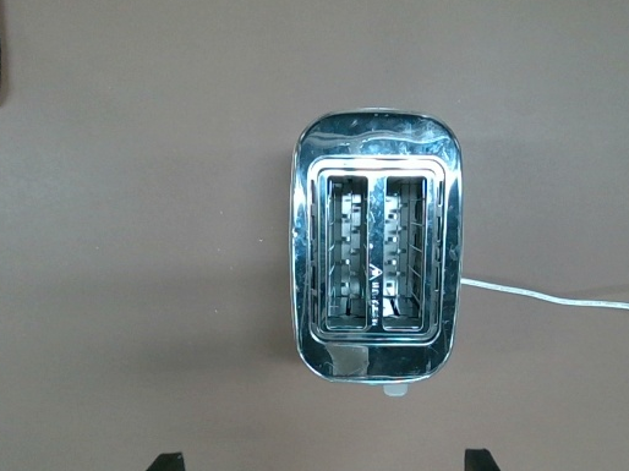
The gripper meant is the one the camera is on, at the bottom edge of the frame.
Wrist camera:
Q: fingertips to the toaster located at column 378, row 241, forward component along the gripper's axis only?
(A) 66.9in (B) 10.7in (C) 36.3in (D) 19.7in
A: (B) 10.7in
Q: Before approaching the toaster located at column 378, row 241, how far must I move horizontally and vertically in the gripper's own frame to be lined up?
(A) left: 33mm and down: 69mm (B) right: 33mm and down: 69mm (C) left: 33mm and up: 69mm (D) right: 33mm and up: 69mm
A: (D) right: 33mm and up: 69mm
